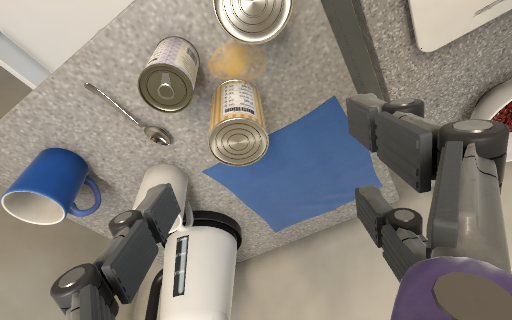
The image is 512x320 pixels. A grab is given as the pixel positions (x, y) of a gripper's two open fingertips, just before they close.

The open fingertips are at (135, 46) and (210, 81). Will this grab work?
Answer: Yes

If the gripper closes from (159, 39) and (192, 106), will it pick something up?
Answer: Yes

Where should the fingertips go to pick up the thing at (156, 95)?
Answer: [[135, 61], [202, 92]]

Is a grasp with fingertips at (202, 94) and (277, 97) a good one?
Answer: No

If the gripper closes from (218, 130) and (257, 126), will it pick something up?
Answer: No

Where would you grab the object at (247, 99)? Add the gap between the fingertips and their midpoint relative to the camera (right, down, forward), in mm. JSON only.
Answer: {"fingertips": [[203, 129], [272, 127]], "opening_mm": 90, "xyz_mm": [-23, -41, 343]}

